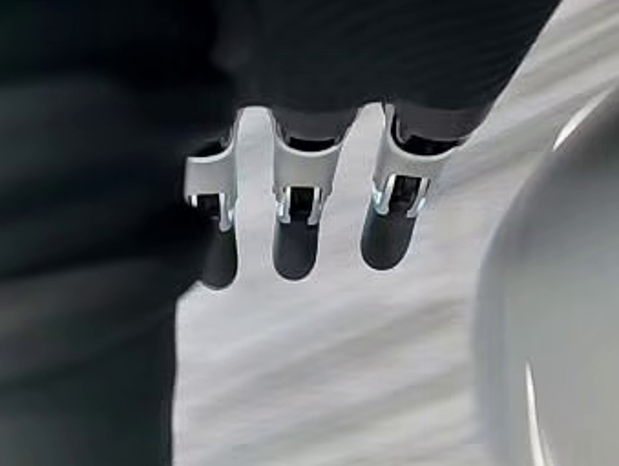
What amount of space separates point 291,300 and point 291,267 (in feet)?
1.64

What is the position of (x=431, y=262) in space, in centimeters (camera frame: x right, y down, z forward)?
(13.8, 3.5, 64.7)

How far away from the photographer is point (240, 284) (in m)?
0.73

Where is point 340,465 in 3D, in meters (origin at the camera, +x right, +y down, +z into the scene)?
(0.037, 0.266, 0.610)

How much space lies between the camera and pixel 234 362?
2.287 feet

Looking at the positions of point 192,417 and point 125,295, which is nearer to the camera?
point 125,295

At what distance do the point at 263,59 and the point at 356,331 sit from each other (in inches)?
23.89

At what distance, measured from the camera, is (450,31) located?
0.216 ft

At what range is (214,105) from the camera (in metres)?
0.05

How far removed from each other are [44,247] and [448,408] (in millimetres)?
605

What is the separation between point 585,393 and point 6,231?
1.061 ft

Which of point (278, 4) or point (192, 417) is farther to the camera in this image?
point (192, 417)

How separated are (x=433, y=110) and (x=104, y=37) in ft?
0.19

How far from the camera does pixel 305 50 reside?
6.5 centimetres

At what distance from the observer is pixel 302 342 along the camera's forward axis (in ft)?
2.21

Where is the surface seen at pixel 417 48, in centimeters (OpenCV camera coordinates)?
(1.2, -2.0, 6.7)

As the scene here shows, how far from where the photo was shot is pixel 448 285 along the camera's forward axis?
0.63 meters

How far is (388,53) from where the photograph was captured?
0.07 metres

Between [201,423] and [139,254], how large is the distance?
69.8 centimetres

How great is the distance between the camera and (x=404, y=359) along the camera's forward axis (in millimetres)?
624

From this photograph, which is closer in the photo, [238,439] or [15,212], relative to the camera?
[15,212]
